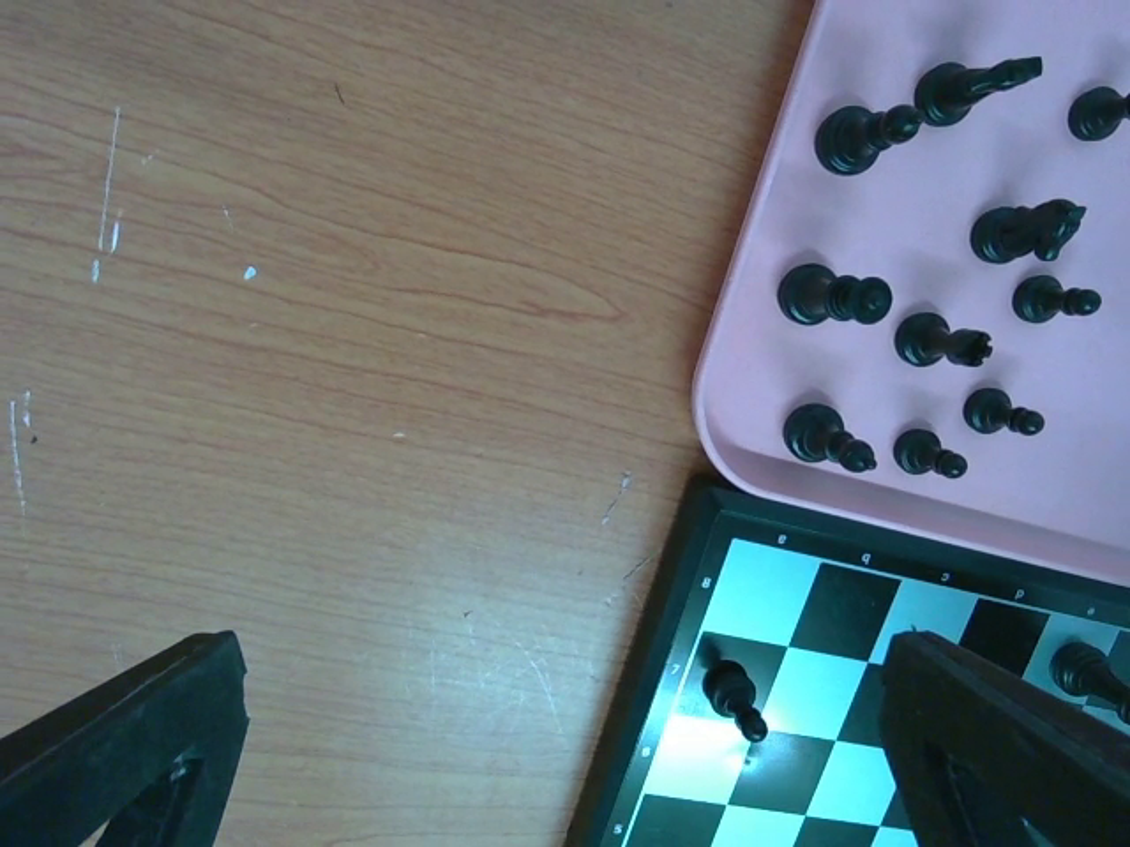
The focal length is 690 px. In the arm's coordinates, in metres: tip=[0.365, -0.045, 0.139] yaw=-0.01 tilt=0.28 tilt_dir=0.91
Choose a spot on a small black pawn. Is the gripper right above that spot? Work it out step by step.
Small black pawn: pixel (1042, 299)
Going straight down, the gripper lands at: (493, 453)
Error right in the image: about 0.179 m
Error up in the image: about 0.047 m
Image right, in the arm's axes = (cos(yaw), sin(yaw)) = (cos(-0.01), sin(-0.01)) = (1.000, -0.010)
Image up, in the arm's axes = (-sin(yaw), cos(yaw)) = (0.010, 1.000)
Move = error right * image right + error up * image up = 0.179 * (1.000, -0.010) + 0.047 * (0.010, 1.000) = (0.179, 0.045) m
Target = tip + move = (0.365, -0.045) + (0.179, 0.045) = (0.544, 0.000) m
Length of the move = sqrt(0.179^2 + 0.045^2) = 0.185 m
Lined up (within 0.02 m)? 0.185 >= 0.02, so no
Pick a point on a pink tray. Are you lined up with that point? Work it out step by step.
Pink tray: pixel (1046, 498)
Going straight down, the gripper lands at: (493, 453)
Error right in the image: about 0.199 m
Error up in the image: about -0.024 m
Image right, in the arm's axes = (cos(yaw), sin(yaw)) = (cos(-0.01), sin(-0.01)) = (1.000, -0.010)
Image up, in the arm's axes = (-sin(yaw), cos(yaw)) = (0.010, 1.000)
Move = error right * image right + error up * image up = 0.199 * (1.000, -0.010) + (-0.024) * (0.010, 1.000) = (0.199, -0.026) m
Target = tip + move = (0.365, -0.045) + (0.199, -0.026) = (0.564, -0.071) m
Length of the move = sqrt(0.199^2 + (-0.026)^2) = 0.201 m
Lined up (within 0.02 m)? 0.201 >= 0.02, so no
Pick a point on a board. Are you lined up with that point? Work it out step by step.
Board: pixel (790, 592)
Going straight down, the gripper lands at: (493, 453)
Error right in the image: about 0.094 m
Error up in the image: about -0.047 m
Image right, in the arm's axes = (cos(yaw), sin(yaw)) = (cos(-0.01), sin(-0.01)) = (1.000, -0.010)
Image up, in the arm's axes = (-sin(yaw), cos(yaw)) = (0.010, 1.000)
Move = error right * image right + error up * image up = 0.094 * (1.000, -0.010) + (-0.047) * (0.010, 1.000) = (0.094, -0.048) m
Target = tip + move = (0.365, -0.045) + (0.094, -0.048) = (0.459, -0.093) m
Length of the move = sqrt(0.094^2 + (-0.048)^2) = 0.106 m
Lined up (within 0.02 m)? 0.106 >= 0.02, so no
